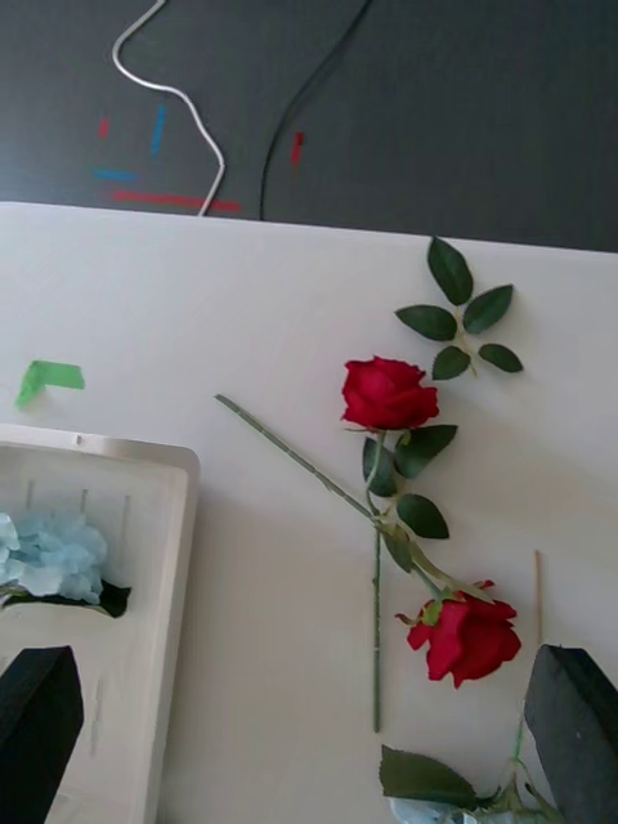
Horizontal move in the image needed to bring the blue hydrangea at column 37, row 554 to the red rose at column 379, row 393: right.
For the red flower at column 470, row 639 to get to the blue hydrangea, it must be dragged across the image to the left.
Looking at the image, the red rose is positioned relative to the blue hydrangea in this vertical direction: up.
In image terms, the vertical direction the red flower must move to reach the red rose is up.
